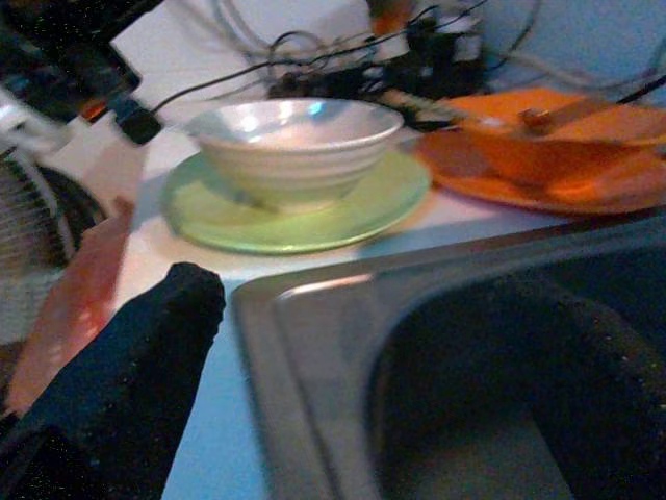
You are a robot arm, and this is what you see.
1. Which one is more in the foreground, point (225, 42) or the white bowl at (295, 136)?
the white bowl at (295, 136)
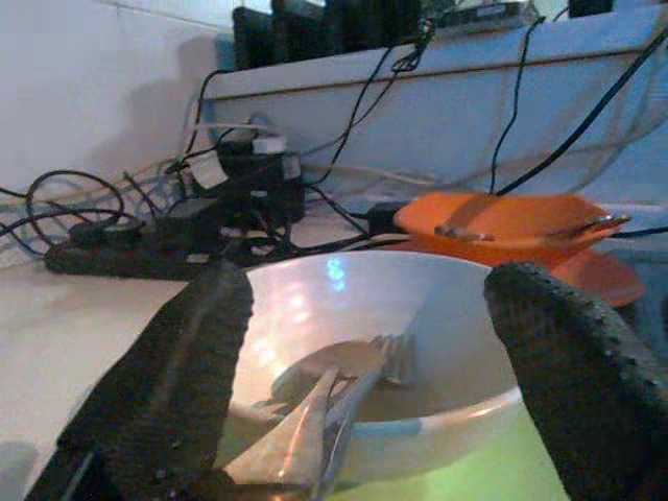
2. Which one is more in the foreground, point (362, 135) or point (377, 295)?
point (377, 295)
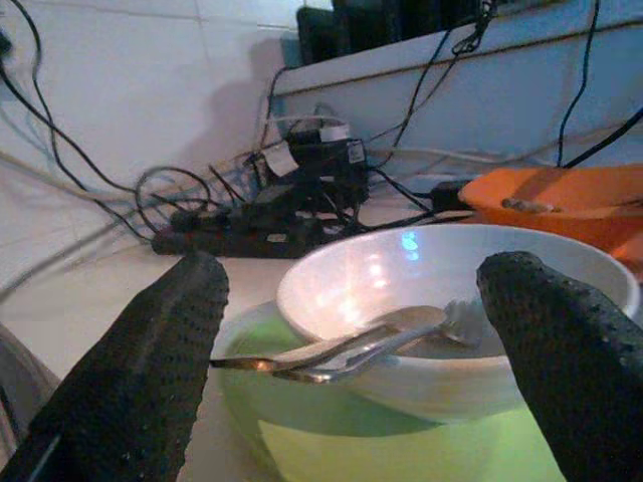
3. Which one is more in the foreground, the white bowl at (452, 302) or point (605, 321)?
point (605, 321)
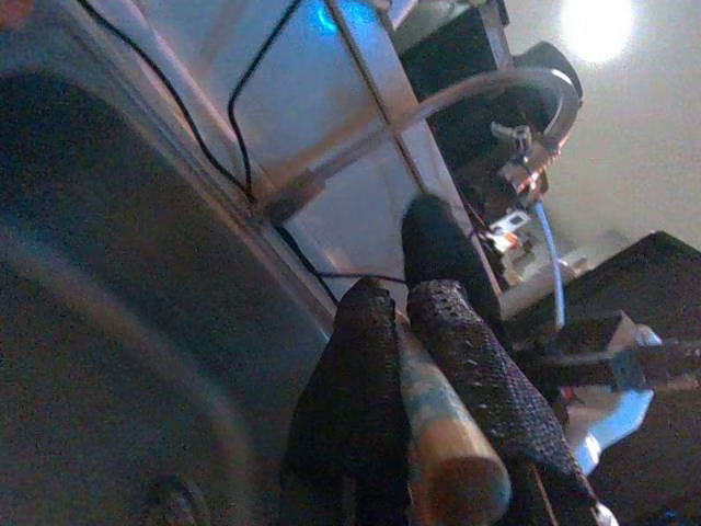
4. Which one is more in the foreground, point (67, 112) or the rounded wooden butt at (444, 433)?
the rounded wooden butt at (444, 433)
